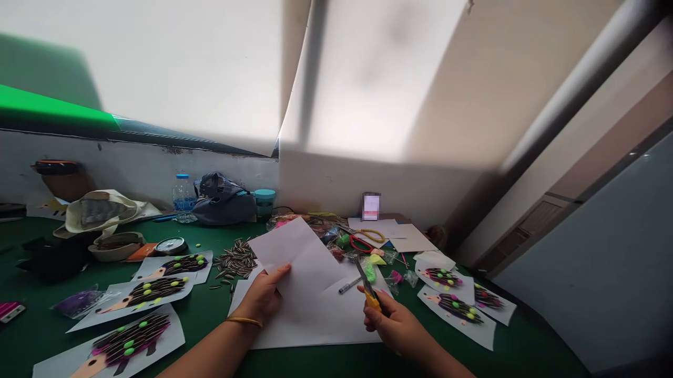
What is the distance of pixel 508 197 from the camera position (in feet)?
2.371

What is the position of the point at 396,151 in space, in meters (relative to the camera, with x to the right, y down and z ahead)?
(0.268, -0.218, 0.672)

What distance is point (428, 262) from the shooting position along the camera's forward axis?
0.560 m

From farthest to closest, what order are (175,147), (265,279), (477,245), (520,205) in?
(477,245)
(520,205)
(175,147)
(265,279)

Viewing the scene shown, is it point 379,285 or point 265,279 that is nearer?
point 265,279

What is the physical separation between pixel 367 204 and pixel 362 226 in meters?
0.141

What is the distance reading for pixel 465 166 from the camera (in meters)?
0.748

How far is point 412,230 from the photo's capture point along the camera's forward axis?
0.706m

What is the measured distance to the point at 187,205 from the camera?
59.7 cm

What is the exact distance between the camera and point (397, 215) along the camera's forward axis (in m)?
0.814

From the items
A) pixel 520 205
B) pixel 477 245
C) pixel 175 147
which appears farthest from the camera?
pixel 477 245

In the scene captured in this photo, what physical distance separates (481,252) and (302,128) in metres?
1.044

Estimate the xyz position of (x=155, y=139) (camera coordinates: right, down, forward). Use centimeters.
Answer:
(-58.1, -23.4, 55.9)

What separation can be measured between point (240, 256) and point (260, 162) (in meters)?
0.419

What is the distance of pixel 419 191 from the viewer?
79.5cm

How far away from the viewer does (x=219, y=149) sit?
58.6 cm

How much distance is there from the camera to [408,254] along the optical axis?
0.595 meters

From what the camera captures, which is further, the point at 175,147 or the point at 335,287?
the point at 175,147

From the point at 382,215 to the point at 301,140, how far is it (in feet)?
1.898

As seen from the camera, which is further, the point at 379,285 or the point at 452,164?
the point at 452,164

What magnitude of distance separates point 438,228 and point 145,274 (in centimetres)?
119.5

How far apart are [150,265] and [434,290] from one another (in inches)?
29.28

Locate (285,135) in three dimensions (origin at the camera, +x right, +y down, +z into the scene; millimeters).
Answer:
(-151, -258, 575)
